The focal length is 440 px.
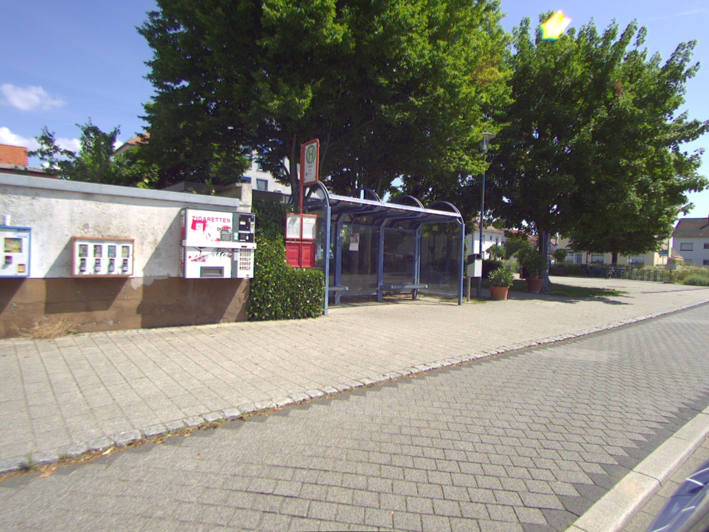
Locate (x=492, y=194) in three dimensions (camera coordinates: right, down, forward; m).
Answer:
(5.15, -2.58, 16.56)

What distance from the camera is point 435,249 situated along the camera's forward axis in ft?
77.6

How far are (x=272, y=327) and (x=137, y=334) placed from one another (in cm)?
197

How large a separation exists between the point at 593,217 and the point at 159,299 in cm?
1407

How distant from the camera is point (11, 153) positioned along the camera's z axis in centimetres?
4108

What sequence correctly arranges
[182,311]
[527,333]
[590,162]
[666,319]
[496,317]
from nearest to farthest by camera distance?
[182,311]
[527,333]
[496,317]
[666,319]
[590,162]

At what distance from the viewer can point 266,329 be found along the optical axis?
686 centimetres

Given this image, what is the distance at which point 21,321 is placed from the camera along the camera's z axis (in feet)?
18.0

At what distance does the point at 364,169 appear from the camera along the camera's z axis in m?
12.9

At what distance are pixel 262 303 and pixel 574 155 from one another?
1210cm

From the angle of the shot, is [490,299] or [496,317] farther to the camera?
[490,299]

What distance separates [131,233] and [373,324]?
4094 mm

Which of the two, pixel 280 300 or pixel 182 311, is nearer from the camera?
pixel 182 311

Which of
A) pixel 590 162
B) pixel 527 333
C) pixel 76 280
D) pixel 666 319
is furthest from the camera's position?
pixel 590 162

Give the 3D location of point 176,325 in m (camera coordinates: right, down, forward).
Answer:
(-2.73, 0.87, 6.71)

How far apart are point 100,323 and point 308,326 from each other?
9.92ft

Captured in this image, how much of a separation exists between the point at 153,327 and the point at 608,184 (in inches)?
624

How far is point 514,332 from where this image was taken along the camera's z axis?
770cm

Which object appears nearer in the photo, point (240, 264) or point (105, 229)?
point (105, 229)

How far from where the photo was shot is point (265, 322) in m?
7.34

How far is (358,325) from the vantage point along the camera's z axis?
301 inches

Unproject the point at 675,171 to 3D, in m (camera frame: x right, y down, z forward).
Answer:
(12.06, -3.41, 16.67)

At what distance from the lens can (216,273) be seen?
6.79 meters
